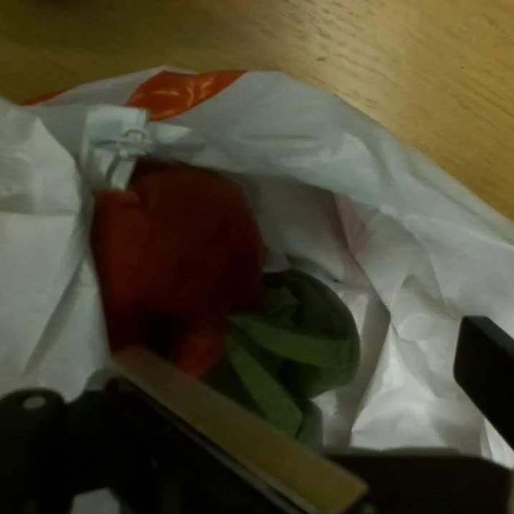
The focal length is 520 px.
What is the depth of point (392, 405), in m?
0.224
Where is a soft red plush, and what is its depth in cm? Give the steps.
Pixel: (178, 248)
Endpoints: (93, 253), (259, 282)
Size in the image = √((259 − 93)² + (282 − 253)²) = 169 px
Real size ≈ 5.0 cm
Depth = focal length × real size / size in the image = 520 × 5.0 / 169 = 15.4 cm
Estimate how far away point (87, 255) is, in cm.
14.6
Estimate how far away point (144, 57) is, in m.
0.203
